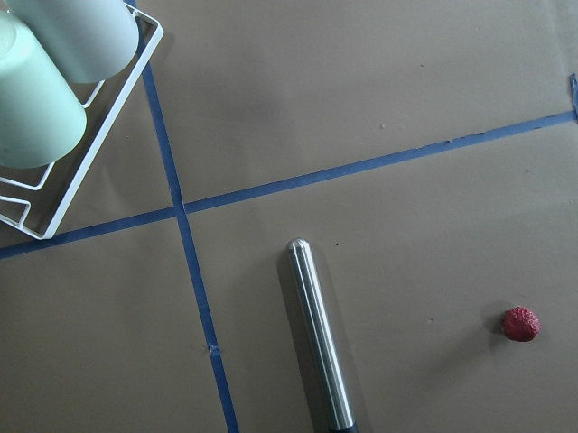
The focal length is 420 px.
Work out how far the surface at (169,232) is from the camera's viewpoint. In inches, please. Reply in plain English.
Answer: The distance from the camera to the surface at (169,232) comes out to 15.4 in.
Work out how far the surface at (191,32) is from the camera's viewpoint. In inches, please. Reply in plain English.
Answer: The distance from the camera to the surface at (191,32) comes out to 15.7 in.
Work out how far the surface at (330,392) is from the camera's viewpoint. In inches, please. Reply in plain English.
Answer: The distance from the camera to the surface at (330,392) comes out to 14.8 in.
Work out how far the surface at (51,403) is from the camera's viewpoint. In inches, please. Reply in plain English.
Answer: The distance from the camera to the surface at (51,403) comes out to 15.0 in.
Work out how far the surface at (545,16) is from the camera's viewpoint. In inches, please. Reply in plain English.
Answer: The distance from the camera to the surface at (545,16) comes out to 16.3 in.
Work out how far the surface at (442,137) is from the camera's viewpoint. In inches, please. Reply in plain English.
Answer: The distance from the camera to the surface at (442,137) comes out to 15.9 in.
